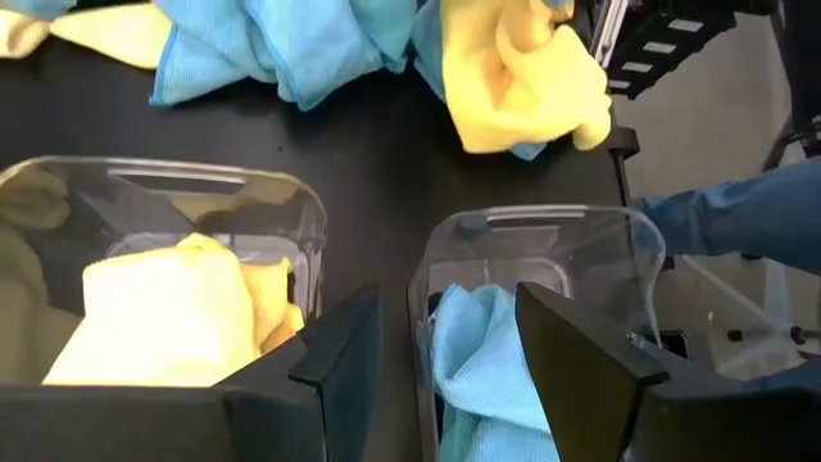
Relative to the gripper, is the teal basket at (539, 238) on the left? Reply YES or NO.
NO
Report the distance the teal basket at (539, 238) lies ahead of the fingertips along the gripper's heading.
206 millimetres
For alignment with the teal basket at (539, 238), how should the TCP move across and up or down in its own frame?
86 millimetres right; 57 millimetres down
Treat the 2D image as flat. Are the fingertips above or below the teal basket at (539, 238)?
below
